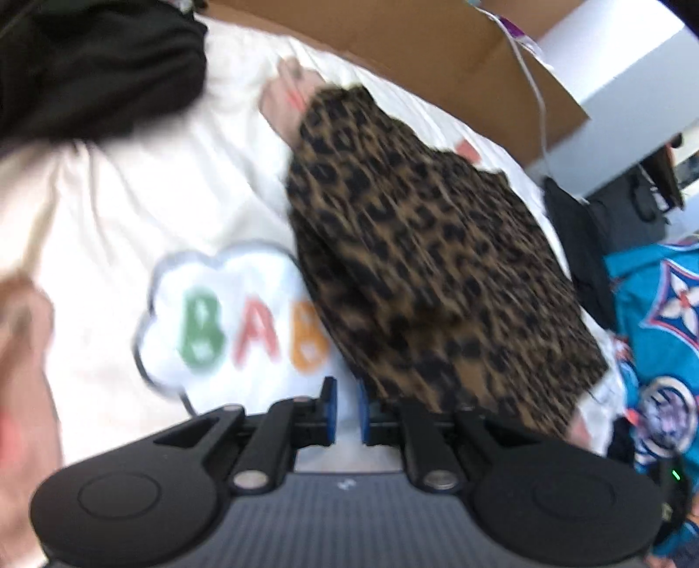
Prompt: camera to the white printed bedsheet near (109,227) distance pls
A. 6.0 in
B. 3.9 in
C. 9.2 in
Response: A.

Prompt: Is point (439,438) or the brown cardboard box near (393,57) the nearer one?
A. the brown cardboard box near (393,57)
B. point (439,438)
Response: B.

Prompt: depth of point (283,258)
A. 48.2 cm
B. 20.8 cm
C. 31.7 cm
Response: B.

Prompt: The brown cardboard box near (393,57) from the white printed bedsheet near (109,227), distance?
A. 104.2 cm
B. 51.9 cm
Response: B.

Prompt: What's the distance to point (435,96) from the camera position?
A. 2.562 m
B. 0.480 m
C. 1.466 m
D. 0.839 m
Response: B.

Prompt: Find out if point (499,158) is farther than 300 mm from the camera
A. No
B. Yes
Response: B.

